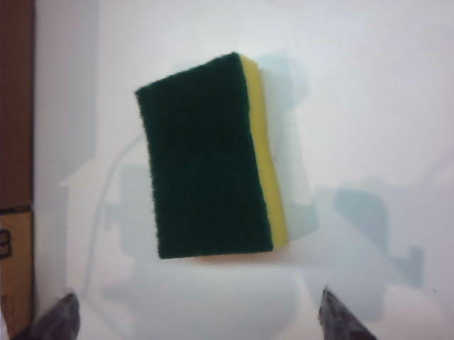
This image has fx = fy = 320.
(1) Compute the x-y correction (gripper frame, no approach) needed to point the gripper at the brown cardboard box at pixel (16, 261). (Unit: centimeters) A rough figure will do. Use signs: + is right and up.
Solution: -17, -13
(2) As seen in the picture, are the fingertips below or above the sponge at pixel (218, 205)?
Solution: below
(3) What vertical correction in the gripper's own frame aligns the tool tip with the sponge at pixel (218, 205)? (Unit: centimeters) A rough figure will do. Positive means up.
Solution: -3
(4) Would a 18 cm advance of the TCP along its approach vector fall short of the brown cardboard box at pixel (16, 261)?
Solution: no
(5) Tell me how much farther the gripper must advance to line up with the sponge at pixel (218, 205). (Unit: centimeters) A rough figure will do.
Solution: 8
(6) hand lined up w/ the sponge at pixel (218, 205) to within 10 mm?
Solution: no
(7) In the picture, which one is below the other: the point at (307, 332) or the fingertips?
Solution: the point at (307, 332)
